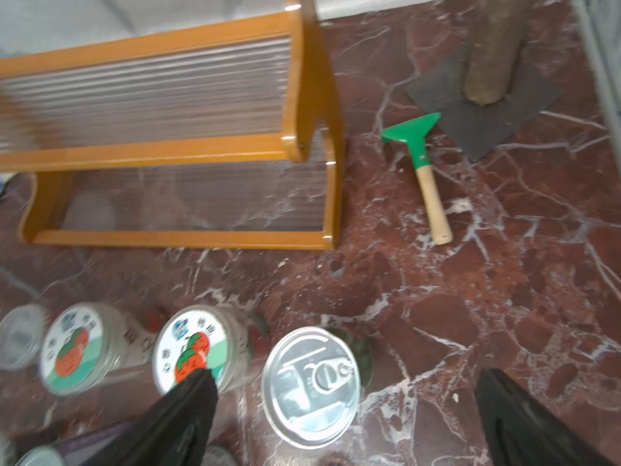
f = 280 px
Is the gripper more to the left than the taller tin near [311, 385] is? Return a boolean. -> False
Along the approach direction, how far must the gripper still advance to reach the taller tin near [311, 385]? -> 73 millimetres
